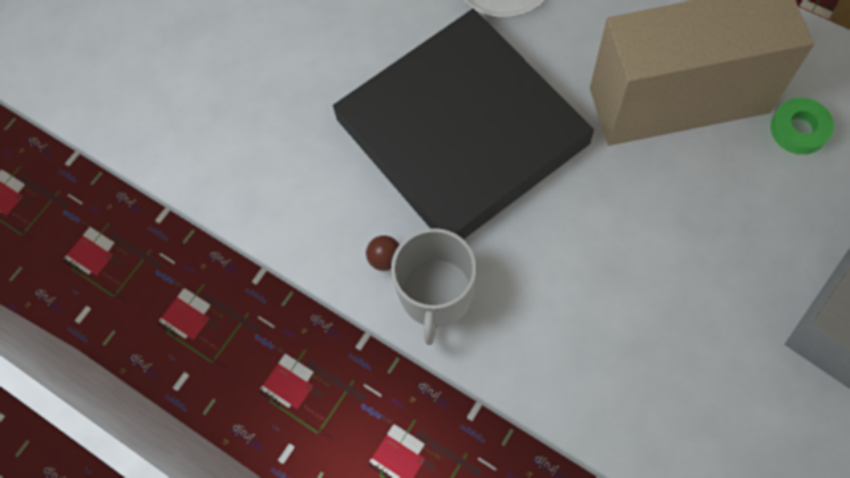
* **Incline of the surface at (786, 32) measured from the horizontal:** 0 degrees
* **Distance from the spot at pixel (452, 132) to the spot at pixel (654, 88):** 24.0 cm
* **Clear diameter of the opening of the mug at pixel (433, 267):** 8.4 cm
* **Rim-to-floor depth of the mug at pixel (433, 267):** 8.2 cm
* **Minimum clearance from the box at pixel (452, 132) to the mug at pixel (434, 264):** 0.9 cm
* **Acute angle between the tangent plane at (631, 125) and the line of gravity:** 0 degrees
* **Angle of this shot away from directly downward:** 22 degrees
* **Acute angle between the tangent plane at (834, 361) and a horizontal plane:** 90 degrees
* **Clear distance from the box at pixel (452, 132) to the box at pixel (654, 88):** 2.0 cm
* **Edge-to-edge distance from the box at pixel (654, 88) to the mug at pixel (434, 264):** 23.7 cm
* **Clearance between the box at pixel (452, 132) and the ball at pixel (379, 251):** 4.4 cm
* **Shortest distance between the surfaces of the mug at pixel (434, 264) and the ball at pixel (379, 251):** 0.8 cm
